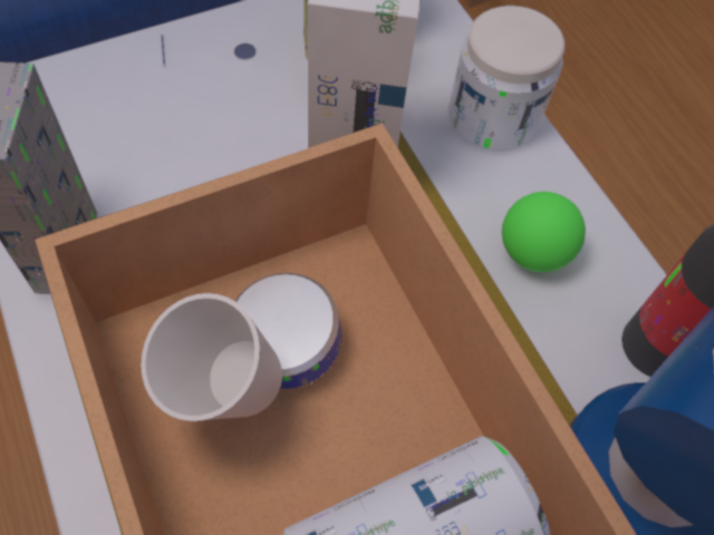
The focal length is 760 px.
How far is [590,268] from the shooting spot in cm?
66.2

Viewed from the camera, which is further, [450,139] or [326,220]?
[450,139]

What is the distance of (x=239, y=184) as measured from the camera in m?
0.54

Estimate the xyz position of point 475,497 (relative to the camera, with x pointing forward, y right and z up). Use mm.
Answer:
(414, 64, -124)

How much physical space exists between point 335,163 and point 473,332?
0.16 m

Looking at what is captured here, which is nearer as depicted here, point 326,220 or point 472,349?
point 472,349

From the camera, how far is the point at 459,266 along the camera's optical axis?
51.3 cm

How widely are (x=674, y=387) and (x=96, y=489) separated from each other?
0.39m

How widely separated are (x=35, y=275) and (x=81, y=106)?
0.21 m

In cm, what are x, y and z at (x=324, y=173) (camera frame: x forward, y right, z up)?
(57.4, -2.5, 7.1)

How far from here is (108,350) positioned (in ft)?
1.95

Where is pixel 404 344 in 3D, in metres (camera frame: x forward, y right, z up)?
(0.611, 0.038, -0.062)

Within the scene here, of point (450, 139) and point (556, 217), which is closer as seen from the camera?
point (556, 217)

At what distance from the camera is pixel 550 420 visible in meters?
0.46

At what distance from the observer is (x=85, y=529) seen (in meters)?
0.53

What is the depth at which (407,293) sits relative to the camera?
626 mm

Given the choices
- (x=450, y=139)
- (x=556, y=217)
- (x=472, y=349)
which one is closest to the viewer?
(x=472, y=349)

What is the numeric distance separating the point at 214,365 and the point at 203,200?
0.12 m

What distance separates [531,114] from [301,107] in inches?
8.46

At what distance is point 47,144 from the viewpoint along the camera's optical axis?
1.752ft

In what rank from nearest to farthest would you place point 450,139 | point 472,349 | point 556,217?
point 472,349, point 556,217, point 450,139

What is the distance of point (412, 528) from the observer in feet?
1.34

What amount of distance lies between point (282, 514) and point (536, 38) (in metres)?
0.44
